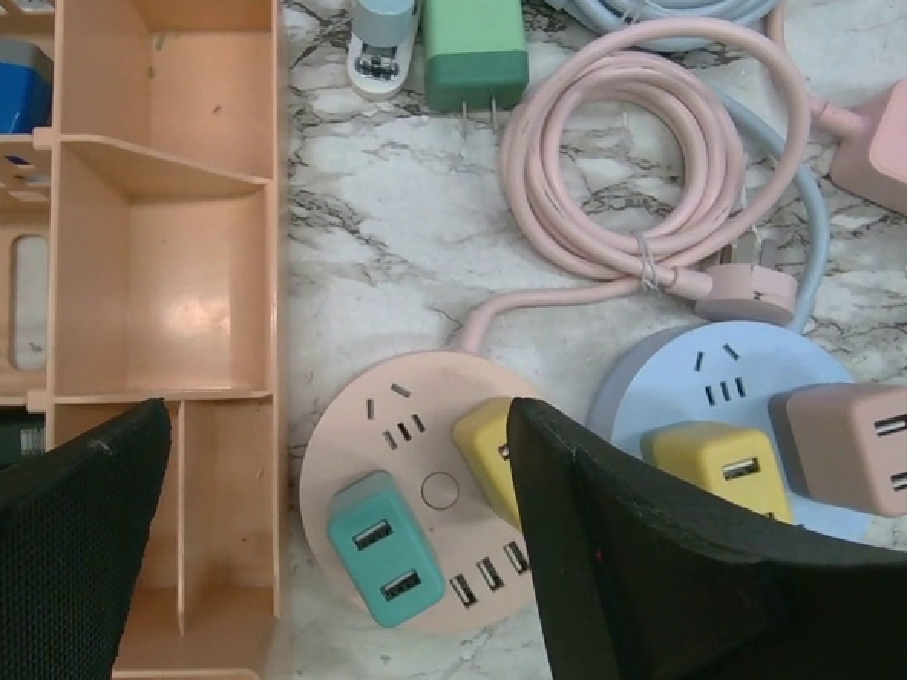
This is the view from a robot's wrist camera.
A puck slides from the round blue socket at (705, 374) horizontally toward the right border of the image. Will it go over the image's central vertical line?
no
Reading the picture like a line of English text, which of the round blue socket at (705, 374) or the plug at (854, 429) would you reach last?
the plug
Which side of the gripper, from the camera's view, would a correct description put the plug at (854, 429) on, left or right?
right
